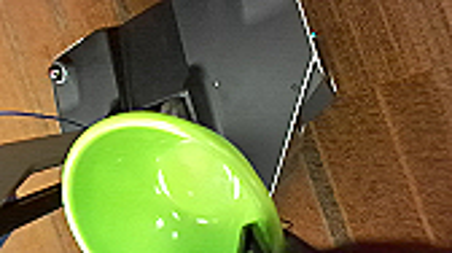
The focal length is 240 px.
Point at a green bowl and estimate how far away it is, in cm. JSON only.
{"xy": [162, 184], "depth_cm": 16.6}
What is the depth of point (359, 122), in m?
0.650
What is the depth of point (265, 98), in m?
0.444
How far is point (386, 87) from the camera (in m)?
0.618
